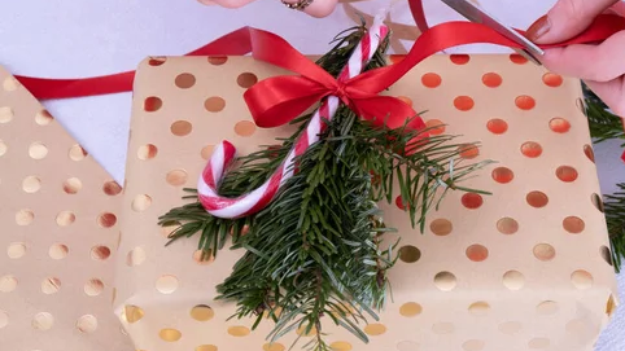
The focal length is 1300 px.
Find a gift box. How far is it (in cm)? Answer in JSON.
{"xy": [445, 268], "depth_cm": 64.4}
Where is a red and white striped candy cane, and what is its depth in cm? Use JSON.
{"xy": [298, 147], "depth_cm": 64.2}
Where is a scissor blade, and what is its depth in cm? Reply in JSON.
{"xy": [459, 3], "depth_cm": 68.5}
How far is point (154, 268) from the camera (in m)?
0.638
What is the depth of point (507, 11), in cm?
87.5
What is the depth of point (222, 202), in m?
0.631
